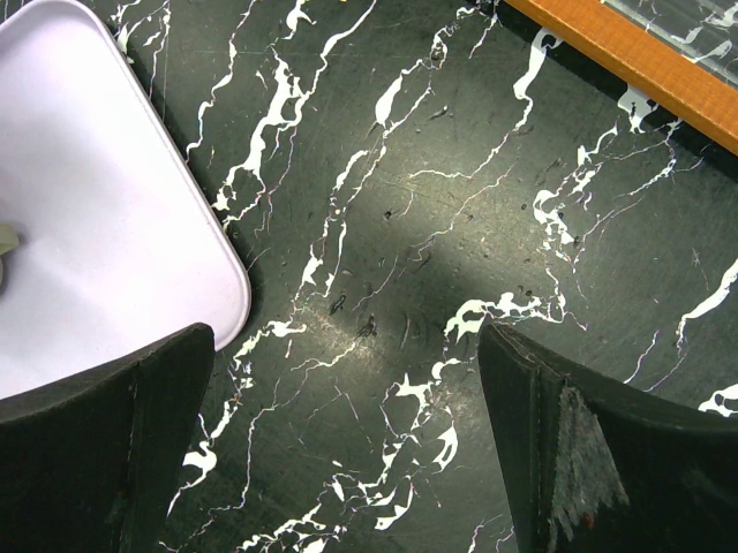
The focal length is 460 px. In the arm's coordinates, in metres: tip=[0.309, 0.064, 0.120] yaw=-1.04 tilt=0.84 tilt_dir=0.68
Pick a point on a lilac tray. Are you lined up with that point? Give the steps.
Lilac tray: pixel (123, 259)
Spot straight below the gripper: (380, 301)
Gap right in the picture ≈ -0.155 m
Gap up in the picture ≈ 0.023 m
Picture right, in the arm's axes = (cos(yaw), sin(yaw)) = (cos(-1.04), sin(-1.04)) = (0.506, -0.862)
Picture up, in the arm's axes = (-sin(yaw), cos(yaw)) = (0.862, 0.506)
Move = gap right × picture right + gap up × picture up = -0.155 × (0.506, -0.862) + 0.023 × (0.862, 0.506) = (-0.059, 0.145) m
New position = tip + move = (0.309, 0.064) + (-0.059, 0.145) = (0.250, 0.209) m
Distance to move = √((-0.059)² + 0.145²) = 0.157 m
Lined up (within 0.02 m)? 0.157 ≥ 0.02, so no
